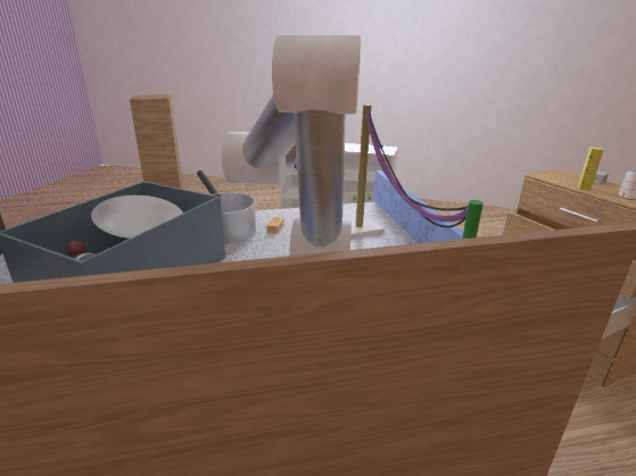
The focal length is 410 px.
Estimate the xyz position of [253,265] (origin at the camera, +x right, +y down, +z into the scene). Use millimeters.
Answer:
(-73, 30, 458)

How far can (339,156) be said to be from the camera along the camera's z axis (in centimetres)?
60.2

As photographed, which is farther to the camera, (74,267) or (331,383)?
(74,267)

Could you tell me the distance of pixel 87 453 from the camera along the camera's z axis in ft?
1.665

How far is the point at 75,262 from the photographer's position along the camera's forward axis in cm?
70.3

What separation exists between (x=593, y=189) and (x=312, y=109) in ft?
5.921

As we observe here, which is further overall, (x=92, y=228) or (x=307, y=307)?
(x=92, y=228)

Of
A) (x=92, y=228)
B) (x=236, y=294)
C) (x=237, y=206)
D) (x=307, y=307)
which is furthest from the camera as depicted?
(x=237, y=206)

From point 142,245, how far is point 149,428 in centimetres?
39.8

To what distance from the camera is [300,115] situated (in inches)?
21.65

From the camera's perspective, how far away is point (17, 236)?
2.727ft

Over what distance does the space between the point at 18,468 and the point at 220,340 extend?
0.299 metres

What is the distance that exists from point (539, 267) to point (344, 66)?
36.3cm

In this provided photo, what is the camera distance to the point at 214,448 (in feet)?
1.823

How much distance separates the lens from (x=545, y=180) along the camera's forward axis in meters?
1.976

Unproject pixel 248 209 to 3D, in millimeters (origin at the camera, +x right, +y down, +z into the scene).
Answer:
(-195, -80, 1145)

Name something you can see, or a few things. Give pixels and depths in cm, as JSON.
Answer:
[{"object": "plate", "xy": [132, 214], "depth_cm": 97.1}]

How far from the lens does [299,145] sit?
0.589m
